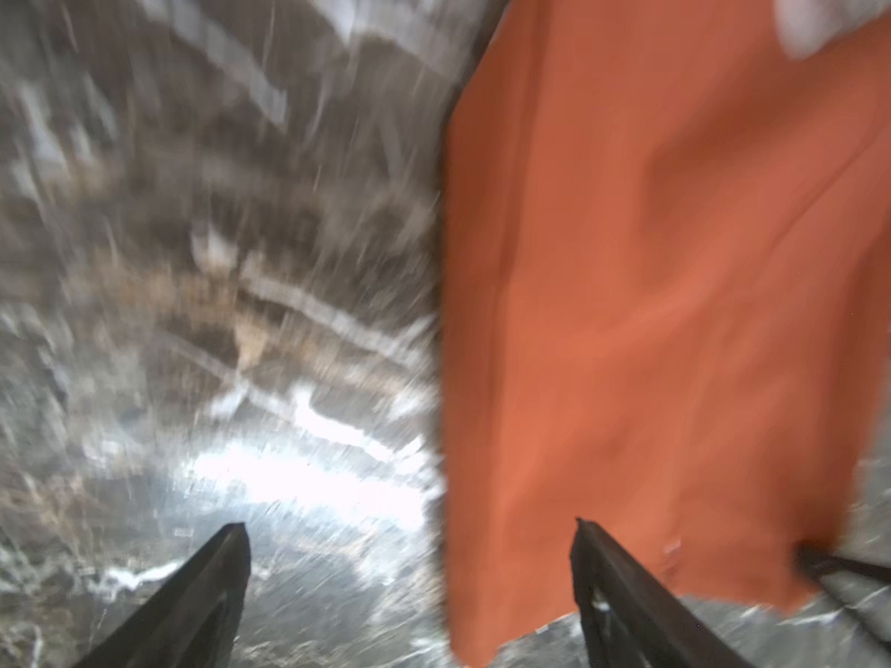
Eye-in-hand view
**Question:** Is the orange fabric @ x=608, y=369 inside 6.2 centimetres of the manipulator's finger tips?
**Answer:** no

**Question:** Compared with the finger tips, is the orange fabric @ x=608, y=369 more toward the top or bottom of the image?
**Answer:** top

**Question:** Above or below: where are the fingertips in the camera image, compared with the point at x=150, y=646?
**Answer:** above

